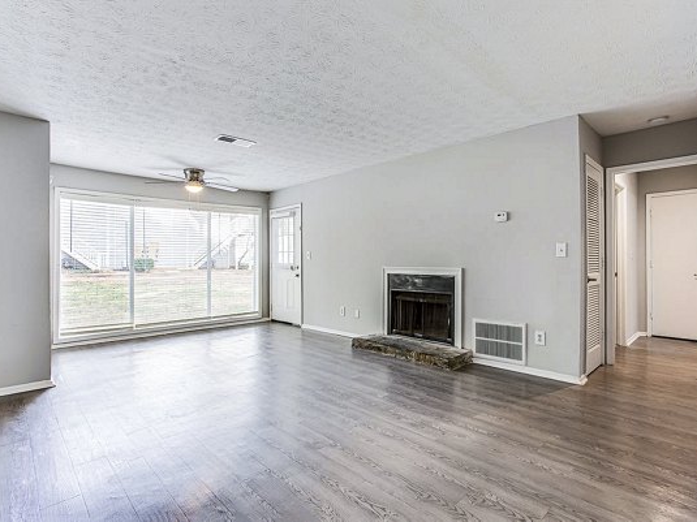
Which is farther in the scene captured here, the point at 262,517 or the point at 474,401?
the point at 474,401

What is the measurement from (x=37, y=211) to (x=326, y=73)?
2.96 m

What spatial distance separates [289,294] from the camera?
706 cm

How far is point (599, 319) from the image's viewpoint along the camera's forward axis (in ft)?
13.4

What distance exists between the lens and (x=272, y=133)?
406 cm

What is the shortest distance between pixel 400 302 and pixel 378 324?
1.63ft

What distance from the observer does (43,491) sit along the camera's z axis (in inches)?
77.7

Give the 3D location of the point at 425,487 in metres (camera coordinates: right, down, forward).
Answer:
(0.39, 1.15, 1.96)

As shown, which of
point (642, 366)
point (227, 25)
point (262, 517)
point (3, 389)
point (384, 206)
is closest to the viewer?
point (262, 517)

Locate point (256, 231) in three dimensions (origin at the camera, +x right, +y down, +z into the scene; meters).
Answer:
(-1.74, -0.56, 7.41)

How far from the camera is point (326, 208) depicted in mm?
6224

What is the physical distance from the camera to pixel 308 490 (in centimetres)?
196

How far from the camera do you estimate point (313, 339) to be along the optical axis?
18.7ft

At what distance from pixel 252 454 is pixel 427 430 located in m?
1.14

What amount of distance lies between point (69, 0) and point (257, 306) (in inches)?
233

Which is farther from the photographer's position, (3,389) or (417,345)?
(417,345)

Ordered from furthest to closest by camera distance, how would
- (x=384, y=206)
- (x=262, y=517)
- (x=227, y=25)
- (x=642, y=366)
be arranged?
(x=384, y=206) → (x=642, y=366) → (x=227, y=25) → (x=262, y=517)

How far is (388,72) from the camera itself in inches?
108

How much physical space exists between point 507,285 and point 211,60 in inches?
132

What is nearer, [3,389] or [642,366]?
[3,389]

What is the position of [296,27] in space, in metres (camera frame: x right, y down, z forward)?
(-0.29, -1.32, 2.22)

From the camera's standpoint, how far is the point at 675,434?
2.49 metres

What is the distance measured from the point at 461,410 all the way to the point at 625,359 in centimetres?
273
